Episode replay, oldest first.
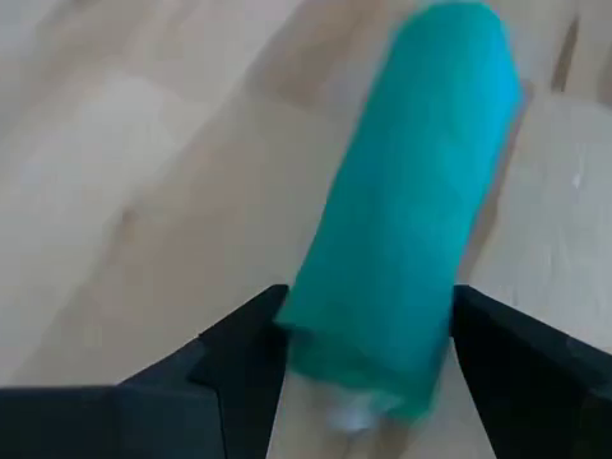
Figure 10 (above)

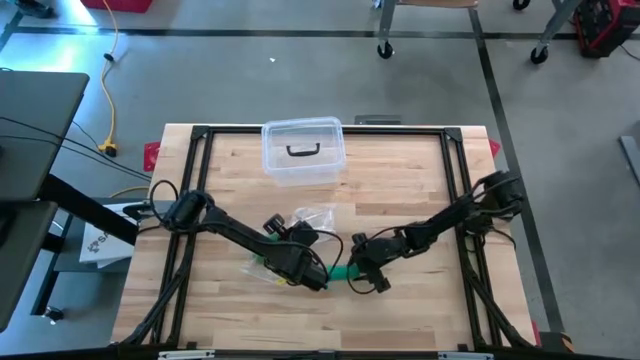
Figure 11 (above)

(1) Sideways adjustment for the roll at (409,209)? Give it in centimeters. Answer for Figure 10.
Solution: Right 0.7cm.
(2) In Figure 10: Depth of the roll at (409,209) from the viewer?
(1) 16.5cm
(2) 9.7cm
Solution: (2) 9.7cm
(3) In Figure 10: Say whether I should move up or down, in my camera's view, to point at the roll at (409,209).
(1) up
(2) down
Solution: (1) up
